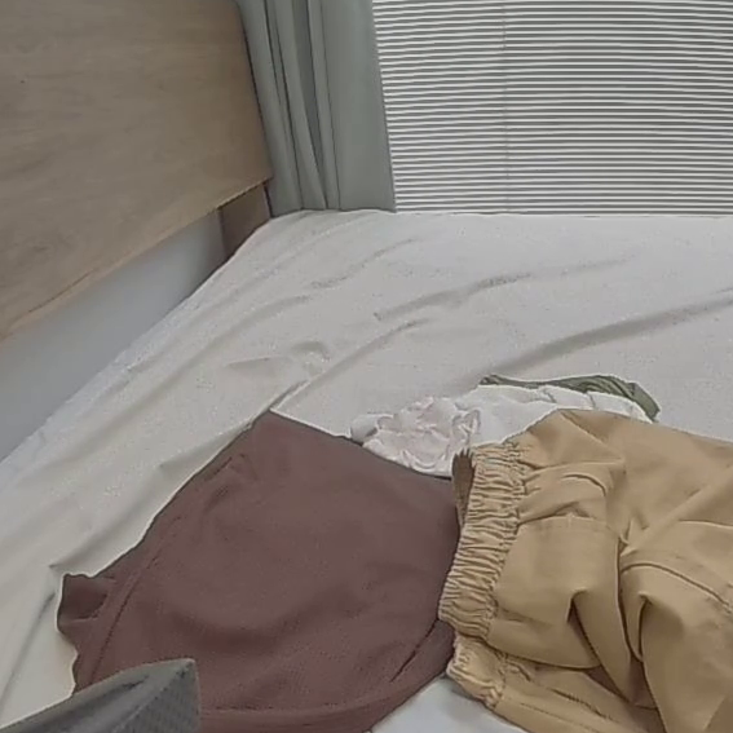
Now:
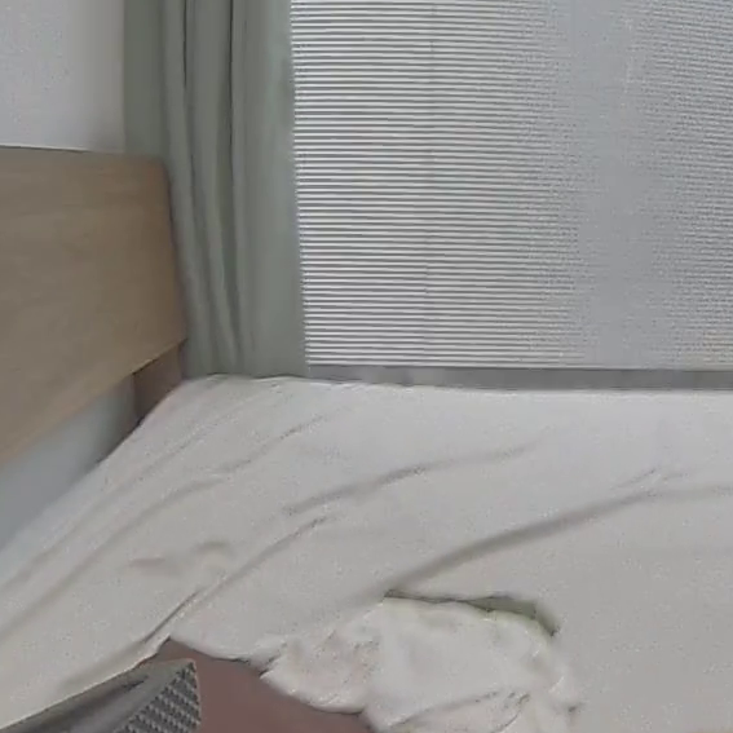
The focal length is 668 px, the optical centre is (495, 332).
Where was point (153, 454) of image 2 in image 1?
[245, 277]
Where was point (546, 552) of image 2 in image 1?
[643, 345]
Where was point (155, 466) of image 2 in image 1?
[248, 288]
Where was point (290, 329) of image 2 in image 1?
[375, 162]
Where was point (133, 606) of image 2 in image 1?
[232, 402]
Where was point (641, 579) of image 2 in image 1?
out of view
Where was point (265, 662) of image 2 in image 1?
[365, 434]
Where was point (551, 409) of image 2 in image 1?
[642, 230]
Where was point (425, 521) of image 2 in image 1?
[519, 322]
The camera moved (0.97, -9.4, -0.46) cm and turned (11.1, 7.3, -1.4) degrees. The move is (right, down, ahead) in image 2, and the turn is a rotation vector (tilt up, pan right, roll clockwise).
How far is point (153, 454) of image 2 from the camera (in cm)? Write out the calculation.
Match in image 1: (245, 277)
Lens distortion: too large to triangulate
Depth ~ 97.1 cm
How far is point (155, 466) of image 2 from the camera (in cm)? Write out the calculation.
Match in image 1: (248, 288)
Lens distortion: too large to triangulate
Depth ~ 93.6 cm
